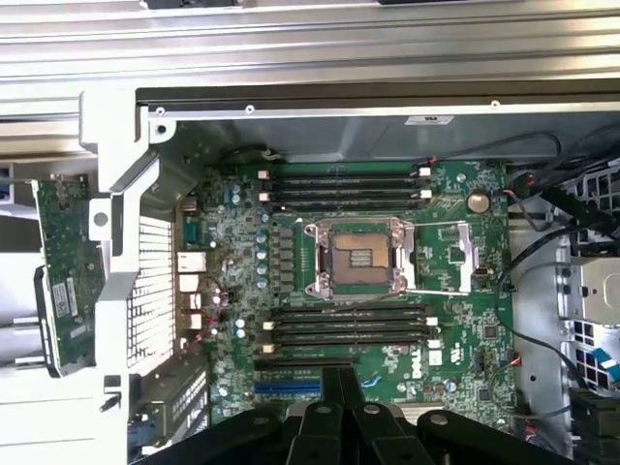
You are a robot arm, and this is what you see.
- The point at [108, 36] is less than 20cm from camera, true?
(1) Yes (2) No
- (2) No
- Between the point at [433, 416] and the point at [113, 159], how much farther out is the latter?
(1) 11cm (2) 3cm (3) 6cm
- (1) 11cm
- Please report the distance between the lens and the point at [268, 369].
(1) 278cm (2) 70cm (3) 139cm (4) 35cm
- (4) 35cm
